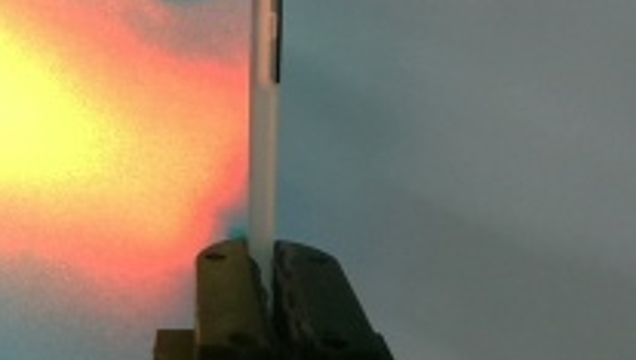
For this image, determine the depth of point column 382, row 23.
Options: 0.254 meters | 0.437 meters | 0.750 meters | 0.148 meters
0.148 meters
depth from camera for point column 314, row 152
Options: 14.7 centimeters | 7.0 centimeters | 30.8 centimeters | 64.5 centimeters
14.7 centimeters
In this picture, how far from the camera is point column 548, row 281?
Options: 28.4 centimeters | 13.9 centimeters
13.9 centimeters
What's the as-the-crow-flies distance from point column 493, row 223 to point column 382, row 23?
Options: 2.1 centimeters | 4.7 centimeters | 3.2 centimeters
4.7 centimeters
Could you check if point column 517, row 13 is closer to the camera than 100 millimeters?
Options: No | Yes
No
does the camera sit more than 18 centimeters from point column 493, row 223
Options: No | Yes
No
